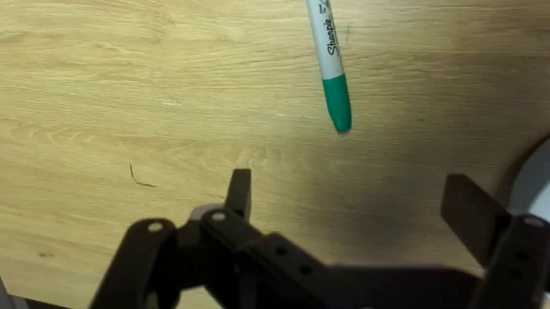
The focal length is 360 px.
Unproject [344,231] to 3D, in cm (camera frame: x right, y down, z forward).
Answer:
(7.6, 8.5, 39.8)

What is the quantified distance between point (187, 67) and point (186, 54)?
0.041 ft

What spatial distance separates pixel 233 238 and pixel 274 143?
0.269 m

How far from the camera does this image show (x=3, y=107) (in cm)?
43.1

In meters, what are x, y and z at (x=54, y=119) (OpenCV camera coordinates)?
(-0.260, -0.041, 0.422)

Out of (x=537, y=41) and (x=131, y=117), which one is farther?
(x=131, y=117)

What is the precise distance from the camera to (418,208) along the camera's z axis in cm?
36.5

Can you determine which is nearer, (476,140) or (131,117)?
(476,140)

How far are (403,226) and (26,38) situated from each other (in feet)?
1.468

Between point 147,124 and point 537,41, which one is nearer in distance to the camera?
point 537,41

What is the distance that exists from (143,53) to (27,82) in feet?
0.522

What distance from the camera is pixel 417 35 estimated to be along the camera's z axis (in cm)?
29.6

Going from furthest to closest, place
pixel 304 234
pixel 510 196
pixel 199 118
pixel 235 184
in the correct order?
pixel 304 234 → pixel 199 118 → pixel 510 196 → pixel 235 184

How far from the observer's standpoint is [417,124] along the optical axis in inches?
12.92

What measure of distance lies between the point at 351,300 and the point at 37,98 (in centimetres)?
45.8

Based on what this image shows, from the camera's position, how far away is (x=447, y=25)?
28.8 centimetres

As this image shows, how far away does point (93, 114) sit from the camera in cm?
40.5

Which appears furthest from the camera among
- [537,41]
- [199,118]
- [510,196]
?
[199,118]

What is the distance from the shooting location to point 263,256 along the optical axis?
3.55 inches

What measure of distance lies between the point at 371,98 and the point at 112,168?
1.023ft

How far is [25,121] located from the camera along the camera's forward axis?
43.3 centimetres

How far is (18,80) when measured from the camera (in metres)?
0.408

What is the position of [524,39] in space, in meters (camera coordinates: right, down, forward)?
(0.193, -0.089, 0.280)
